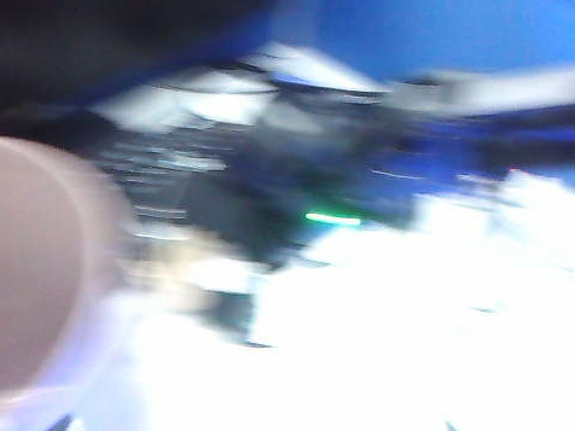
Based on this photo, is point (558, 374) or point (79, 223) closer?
point (79, 223)

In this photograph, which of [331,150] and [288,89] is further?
[288,89]

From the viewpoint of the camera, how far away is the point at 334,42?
0.893 m

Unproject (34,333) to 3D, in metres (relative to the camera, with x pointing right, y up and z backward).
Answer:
(-0.176, -0.082, -0.393)

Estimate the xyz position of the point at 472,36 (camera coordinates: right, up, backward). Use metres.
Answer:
(0.247, 0.239, -0.721)

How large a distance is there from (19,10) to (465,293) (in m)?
0.516

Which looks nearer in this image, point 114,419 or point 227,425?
point 114,419

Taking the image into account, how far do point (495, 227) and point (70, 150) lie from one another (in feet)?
1.711

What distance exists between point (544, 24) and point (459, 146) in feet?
1.521

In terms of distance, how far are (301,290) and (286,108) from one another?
10.07 inches

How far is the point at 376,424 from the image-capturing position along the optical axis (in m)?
0.512

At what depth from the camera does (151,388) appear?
1.555ft

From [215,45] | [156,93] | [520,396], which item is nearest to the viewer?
[520,396]

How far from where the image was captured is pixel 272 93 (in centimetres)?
78.0

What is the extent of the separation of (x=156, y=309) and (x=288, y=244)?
19.6 centimetres

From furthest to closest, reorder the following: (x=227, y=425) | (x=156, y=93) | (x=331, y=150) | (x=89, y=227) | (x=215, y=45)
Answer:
(x=215, y=45) → (x=156, y=93) → (x=227, y=425) → (x=331, y=150) → (x=89, y=227)

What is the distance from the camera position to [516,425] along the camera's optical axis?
20.73 inches

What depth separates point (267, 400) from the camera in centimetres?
47.5

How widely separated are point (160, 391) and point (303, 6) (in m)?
0.664

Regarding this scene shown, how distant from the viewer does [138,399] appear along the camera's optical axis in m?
0.465

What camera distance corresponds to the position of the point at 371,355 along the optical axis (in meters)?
0.559

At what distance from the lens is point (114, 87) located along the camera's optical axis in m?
0.746

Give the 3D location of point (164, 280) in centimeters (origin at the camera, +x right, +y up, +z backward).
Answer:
(-12.0, -6.4, -54.5)
